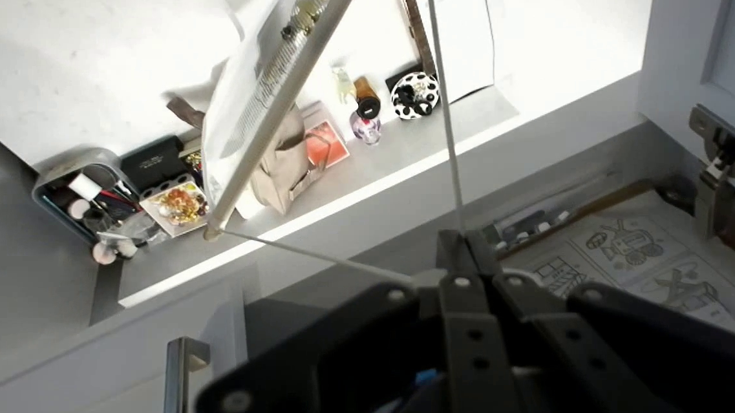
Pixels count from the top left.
> Camera-to-point (15,290) range in centimeters? Return JSON.
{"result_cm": 73.2}
> Distance between point (226,17) and point (385,105) please
Measure in centimeters. Return JSON.
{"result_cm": 33.7}
> What distance is point (175,300) from the camera at in centimeters? Return JSON.
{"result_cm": 41.7}
